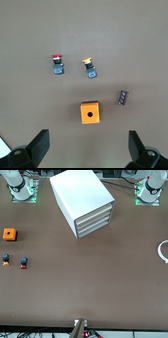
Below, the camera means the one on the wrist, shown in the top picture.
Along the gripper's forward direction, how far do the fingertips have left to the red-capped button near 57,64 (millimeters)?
Roughly 402 millimeters
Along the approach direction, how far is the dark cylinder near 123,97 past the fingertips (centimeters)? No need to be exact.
Roughly 42 centimeters
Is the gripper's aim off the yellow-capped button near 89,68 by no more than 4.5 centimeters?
No
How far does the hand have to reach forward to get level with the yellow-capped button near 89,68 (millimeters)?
Roughly 409 millimeters
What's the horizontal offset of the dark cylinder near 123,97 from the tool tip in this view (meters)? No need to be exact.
Right 0.12 meters
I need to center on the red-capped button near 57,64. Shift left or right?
Left
